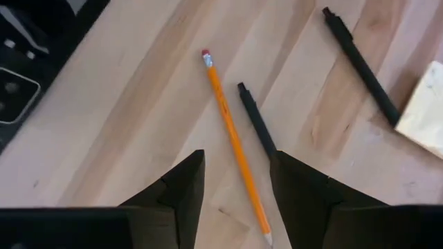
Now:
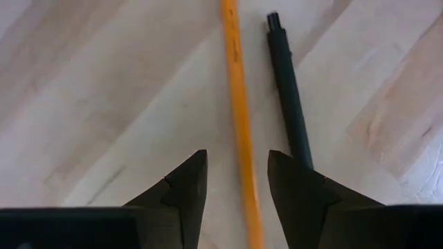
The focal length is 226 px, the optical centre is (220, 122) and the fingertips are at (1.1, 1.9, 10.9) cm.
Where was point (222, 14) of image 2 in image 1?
[213, 90]
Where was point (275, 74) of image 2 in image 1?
[249, 115]
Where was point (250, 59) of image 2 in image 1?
[234, 109]
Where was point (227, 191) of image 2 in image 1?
[236, 186]
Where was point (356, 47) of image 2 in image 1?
[292, 89]
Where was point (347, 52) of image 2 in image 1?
[287, 93]
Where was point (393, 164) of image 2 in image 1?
[330, 151]
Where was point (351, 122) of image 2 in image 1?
[300, 132]
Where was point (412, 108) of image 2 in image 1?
[334, 116]
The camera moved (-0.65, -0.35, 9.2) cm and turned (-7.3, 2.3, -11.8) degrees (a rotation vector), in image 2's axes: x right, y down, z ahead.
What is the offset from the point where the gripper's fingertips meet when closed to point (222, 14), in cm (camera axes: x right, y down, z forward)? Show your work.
Same point in image 1: (213, 90)
Lens distortion: small
With the camera's turn undone = (213, 90) rotated by (7.3, -2.3, 11.8) degrees = (214, 58)
Parallax in y = 58 - 14 = 44 px
Pixels from centre = 58 - 122 = -64 px
Depth = (focal length * move down - pixels from centre * move ahead) / parallax = (226 * (-0.35) - (-64) * 9.2) / 44 = (-79.1 - (-588.8)) / 44 = 509.7 / 44 = 11.6 cm
Right of the camera = (x - centre x) * depth / focal length = (222 - 220) * 11.6 / 226 = 0.1 cm
Down from the camera = (y - centre y) * depth / focal length = (14 - 122) * 11.6 / 226 = -5.5 cm
Offset = (right, down, depth) - fingertips = (0.1, -5.5, 11.6) - (1.1, 1.9, 10.9) = (-1.0, -7.4, 0.7) cm
Is that point where the fingertips would close? no
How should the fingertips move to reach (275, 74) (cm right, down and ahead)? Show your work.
Same point in image 1: (249, 115)
Lens distortion: small
With the camera's turn undone = (249, 115) rotated by (7.3, -2.3, 11.8) degrees = (244, 91)
Parallax in x = 244 - 275 = -31 px
Pixels from centre = 244 - 220 = 24 px
Depth = (focal length * move right - pixels from centre * move ahead) / parallax = (226 * (-0.65) - 24 * 9.2) / (-31) = (-146.9 - 220.8) / (-31) = -367.7 / (-31) = 11.9 cm
Right of the camera = (x - centre x) * depth / focal length = (275 - 220) * 11.9 / 226 = 2.9 cm
Down from the camera = (y - centre y) * depth / focal length = (74 - 122) * 11.9 / 226 = -2.5 cm
Offset = (right, down, depth) - fingertips = (2.9, -2.5, 11.9) - (1.1, 1.9, 10.9) = (1.8, -4.4, 1.0) cm
Is that point where the fingertips would close? no
